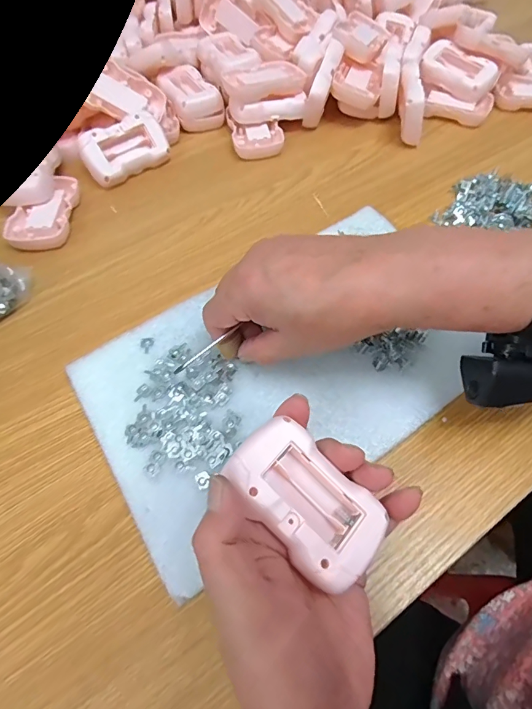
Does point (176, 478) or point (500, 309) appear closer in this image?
point (500, 309)

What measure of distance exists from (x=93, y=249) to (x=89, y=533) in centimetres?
25.1

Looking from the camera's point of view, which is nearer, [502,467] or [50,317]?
[502,467]

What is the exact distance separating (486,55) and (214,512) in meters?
0.595

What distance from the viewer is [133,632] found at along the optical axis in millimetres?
235

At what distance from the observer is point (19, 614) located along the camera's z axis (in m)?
0.240

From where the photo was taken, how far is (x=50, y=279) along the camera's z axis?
0.369 meters

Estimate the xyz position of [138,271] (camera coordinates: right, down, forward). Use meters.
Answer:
(-0.114, -0.074, 0.374)

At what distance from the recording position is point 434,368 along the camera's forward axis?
0.308 m

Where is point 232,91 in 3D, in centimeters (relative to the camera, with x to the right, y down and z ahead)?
(-3.6, -28.5, 45.5)

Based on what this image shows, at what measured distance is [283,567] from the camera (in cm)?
20.2

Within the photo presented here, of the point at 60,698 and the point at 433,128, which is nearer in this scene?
the point at 60,698

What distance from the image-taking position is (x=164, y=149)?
44.6cm

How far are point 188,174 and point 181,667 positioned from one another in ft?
1.419

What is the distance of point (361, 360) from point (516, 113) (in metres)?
0.429

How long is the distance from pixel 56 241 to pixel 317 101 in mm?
312

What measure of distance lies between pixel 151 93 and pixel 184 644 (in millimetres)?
510

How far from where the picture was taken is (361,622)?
214mm

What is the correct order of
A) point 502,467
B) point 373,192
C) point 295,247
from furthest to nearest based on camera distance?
1. point 373,192
2. point 502,467
3. point 295,247

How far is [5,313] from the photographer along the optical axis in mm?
348

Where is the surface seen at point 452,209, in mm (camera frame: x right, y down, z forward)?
(183, -143, 412)

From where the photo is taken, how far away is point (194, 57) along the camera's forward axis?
51.7cm

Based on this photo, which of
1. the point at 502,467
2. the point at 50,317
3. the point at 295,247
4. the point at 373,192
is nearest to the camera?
the point at 295,247
